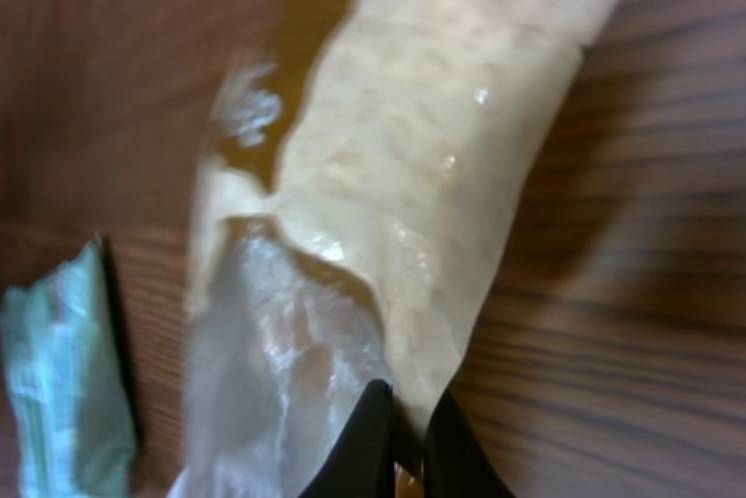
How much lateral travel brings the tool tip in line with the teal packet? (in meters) 0.151 m to the left
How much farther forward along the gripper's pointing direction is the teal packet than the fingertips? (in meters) 0.078 m
